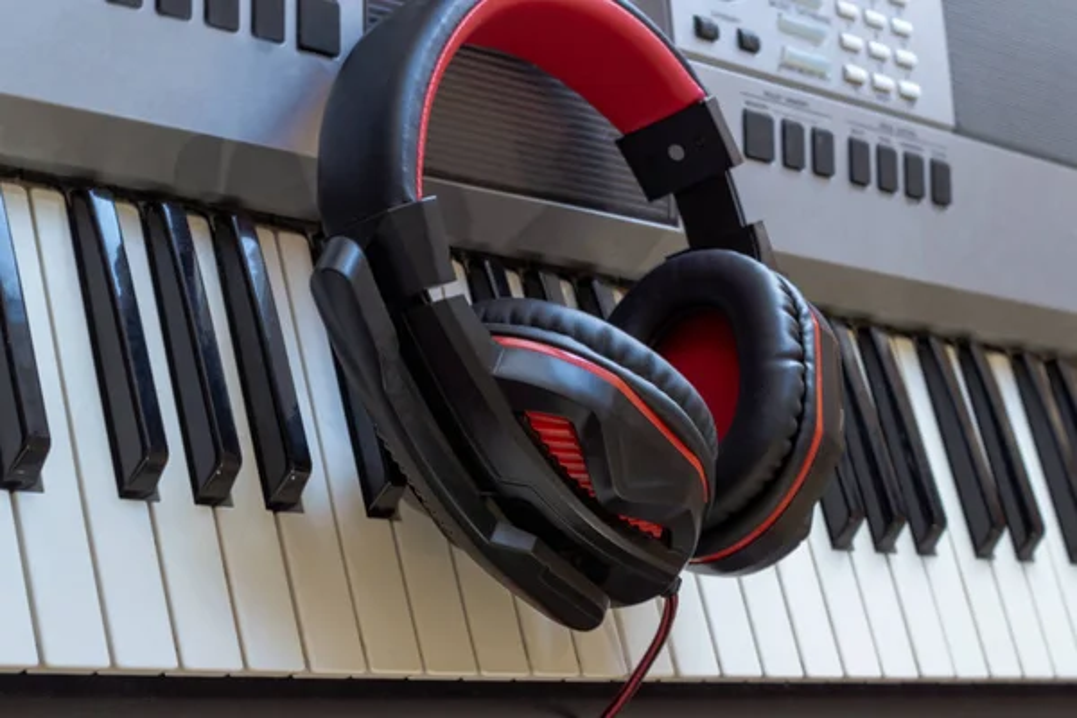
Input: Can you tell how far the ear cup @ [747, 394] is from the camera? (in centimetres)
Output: approx. 58.2 cm
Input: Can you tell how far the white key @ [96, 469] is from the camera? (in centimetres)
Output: approx. 53.2 cm
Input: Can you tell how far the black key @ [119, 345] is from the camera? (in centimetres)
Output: approx. 55.0 cm
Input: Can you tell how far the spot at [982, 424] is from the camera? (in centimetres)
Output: approx. 76.9 cm
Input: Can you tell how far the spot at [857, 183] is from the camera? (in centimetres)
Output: approx. 73.1 cm
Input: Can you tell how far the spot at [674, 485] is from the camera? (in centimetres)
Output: approx. 51.3 cm
